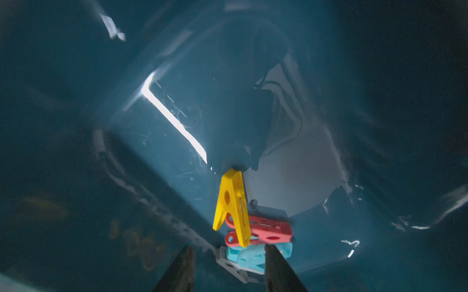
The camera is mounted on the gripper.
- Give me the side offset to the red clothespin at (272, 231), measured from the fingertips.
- The lateral move that lines the hand up with the red clothespin at (272, 231) is 3.2 centimetres right.
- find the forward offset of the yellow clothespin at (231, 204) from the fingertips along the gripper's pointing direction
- Along the gripper's pointing direction, the yellow clothespin at (231, 204) lies ahead of the fingertips by 2.1 centimetres.
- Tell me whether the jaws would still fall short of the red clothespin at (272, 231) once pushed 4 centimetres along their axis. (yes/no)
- no
